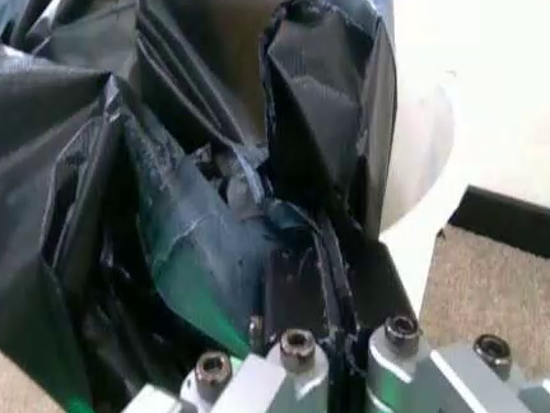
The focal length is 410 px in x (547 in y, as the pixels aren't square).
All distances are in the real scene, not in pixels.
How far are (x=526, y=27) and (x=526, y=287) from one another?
0.735ft

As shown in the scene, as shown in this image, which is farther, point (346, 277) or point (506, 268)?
point (506, 268)

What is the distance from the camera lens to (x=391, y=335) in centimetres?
9.0

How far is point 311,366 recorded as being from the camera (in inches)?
3.45

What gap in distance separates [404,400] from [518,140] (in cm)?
49.2

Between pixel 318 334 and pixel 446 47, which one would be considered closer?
pixel 318 334

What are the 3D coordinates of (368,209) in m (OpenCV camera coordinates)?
(0.028, 0.001, 0.123)

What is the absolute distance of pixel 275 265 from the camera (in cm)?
11.7

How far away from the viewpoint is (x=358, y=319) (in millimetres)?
99

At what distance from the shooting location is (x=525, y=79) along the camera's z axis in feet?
1.524

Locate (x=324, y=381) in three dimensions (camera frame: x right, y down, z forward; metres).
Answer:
(0.010, 0.028, 0.086)

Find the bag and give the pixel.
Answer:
[60, 165]

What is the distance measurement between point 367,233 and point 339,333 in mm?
32

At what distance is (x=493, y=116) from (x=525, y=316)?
17.9cm

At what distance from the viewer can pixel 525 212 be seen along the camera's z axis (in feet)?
1.695

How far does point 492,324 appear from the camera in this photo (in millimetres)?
467

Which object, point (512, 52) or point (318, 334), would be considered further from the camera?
point (512, 52)

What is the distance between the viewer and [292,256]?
0.120 m
